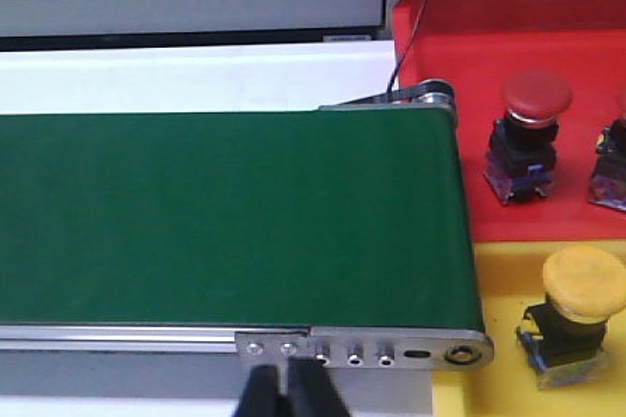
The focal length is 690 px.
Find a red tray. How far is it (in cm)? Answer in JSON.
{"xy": [598, 32], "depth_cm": 53.9}
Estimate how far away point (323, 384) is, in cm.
10.3
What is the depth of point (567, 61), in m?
0.522
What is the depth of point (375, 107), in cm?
40.1
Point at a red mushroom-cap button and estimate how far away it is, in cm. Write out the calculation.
Location: (535, 96)
Edge pixels: (504, 95), (571, 95)
Size in the image = 571 - 504 = 67 px
Physical size ≈ 3.5 cm
Depth = focal length * physical size / size in the image = 690 * 3.5 / 67 = 36.0 cm
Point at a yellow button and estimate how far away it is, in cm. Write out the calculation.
Location: (588, 285)
Edge pixels: (565, 248), (610, 315)
Size in the image = sqrt((610 - 565)^2 + (315 - 248)^2) = 81 px
Physical size ≈ 3.5 cm
Depth = focal length * physical size / size in the image = 690 * 3.5 / 81 = 29.8 cm
